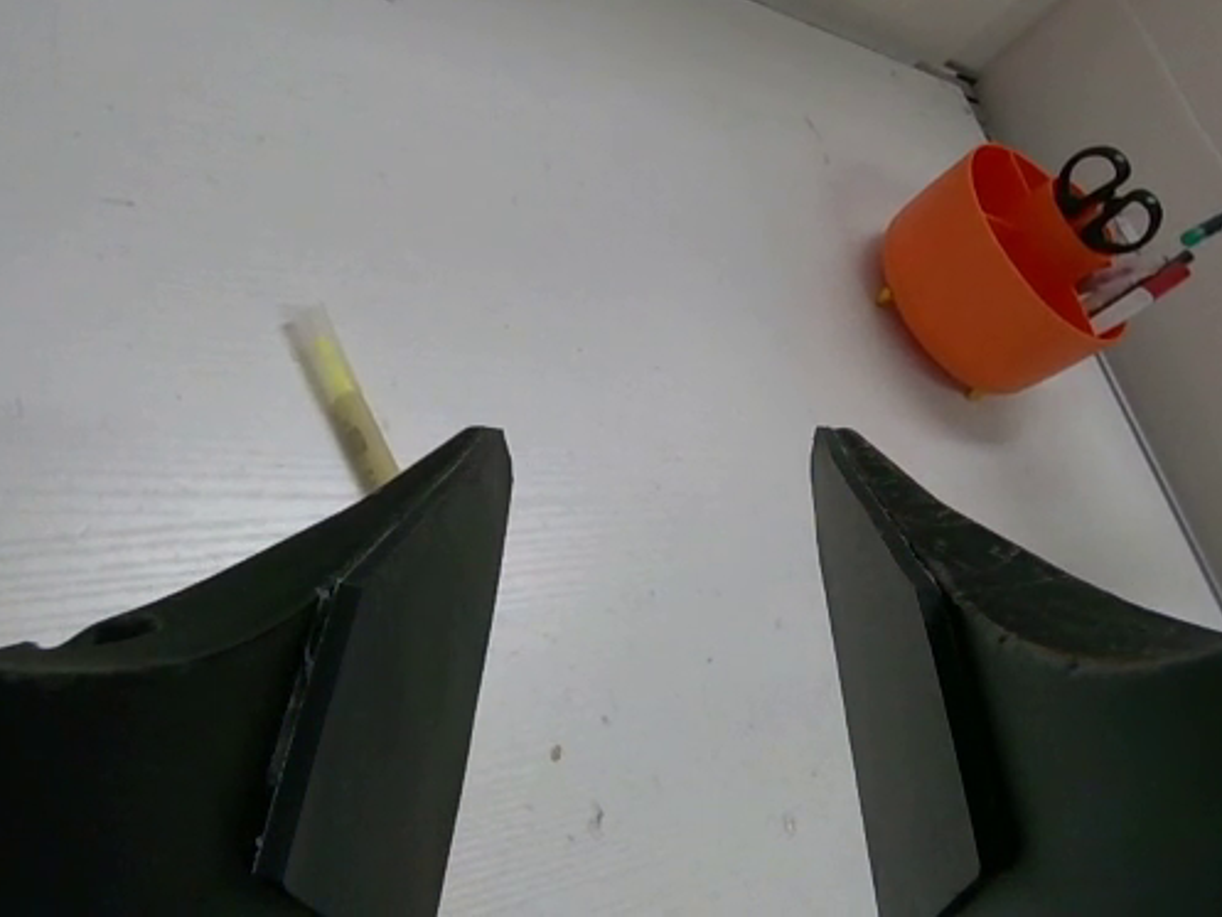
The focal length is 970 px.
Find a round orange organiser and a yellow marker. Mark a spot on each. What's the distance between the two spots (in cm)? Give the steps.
Round orange organiser: pixel (987, 264), depth ≈ 55.5 cm
Yellow marker: pixel (313, 340), depth ≈ 36.7 cm
Difference across the image ≈ 31.8 cm
Depth difference = 55.5 - 36.7 = 18.8 cm
Distance = √(difference across the image² + depth difference²) = √(31.8² + 18.8²) = 36.9 cm
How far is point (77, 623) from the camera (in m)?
0.28
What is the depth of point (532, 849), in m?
0.32
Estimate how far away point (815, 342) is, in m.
0.56
